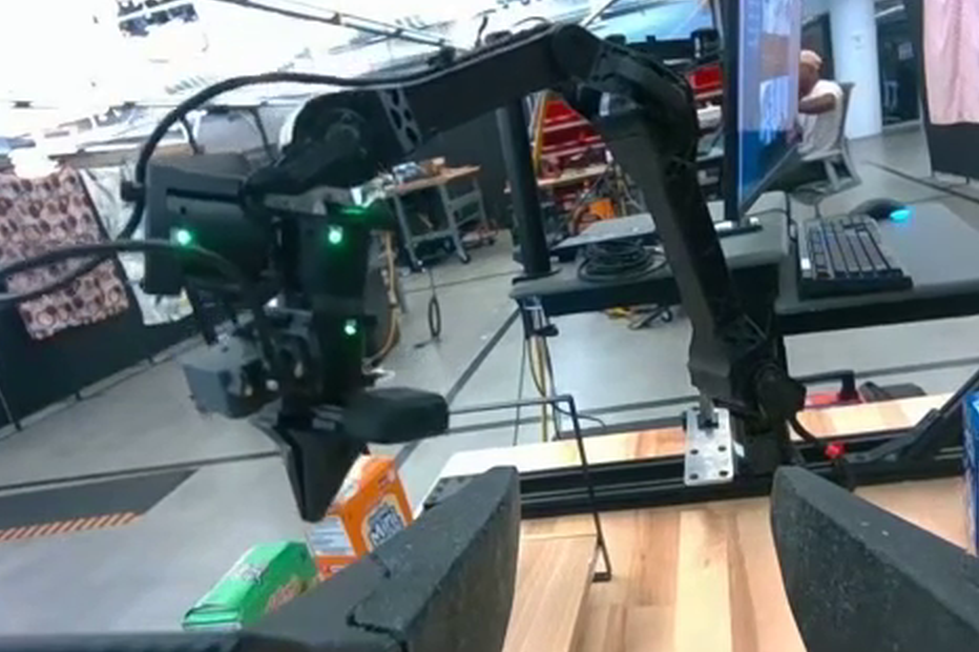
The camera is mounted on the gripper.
Question: In the wrist camera's image, what's the vertical gap between the green box located at (274, 573) and the gripper's pointing direction (meters)?
Answer: 0.204 metres down in the wrist view.

Question: How far ahead of your fingertips is the green box located at (274, 573), counting only the way the gripper faces (meters)?
Answer: Still 0.258 metres.

Question: What lateral offset separates the green box located at (274, 573) from the gripper's fingertips (meters)?
Answer: It's 0.206 metres left.

